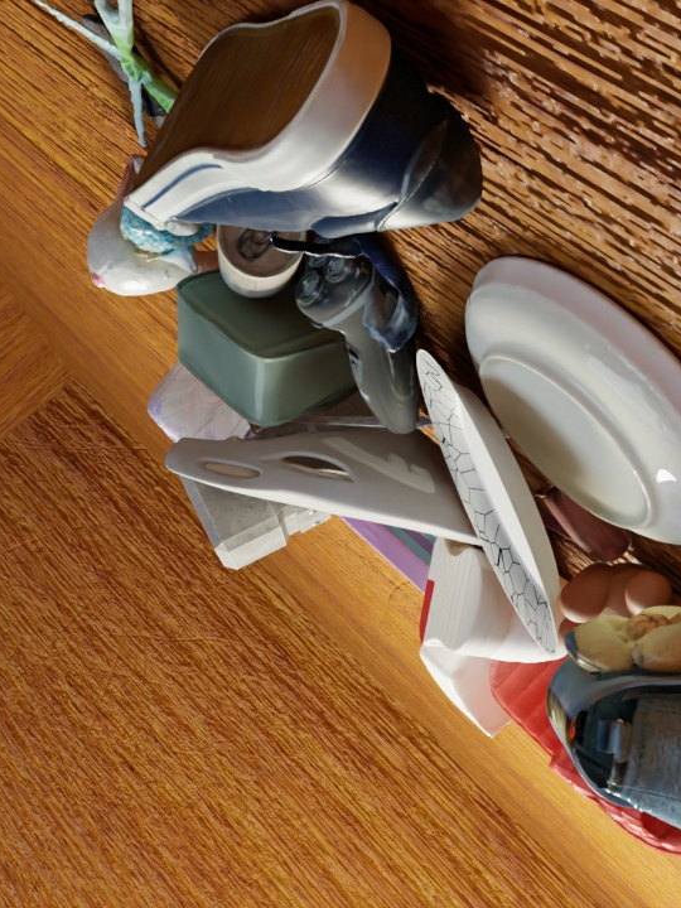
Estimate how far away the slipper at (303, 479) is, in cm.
82.8
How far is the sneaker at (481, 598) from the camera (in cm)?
89.2
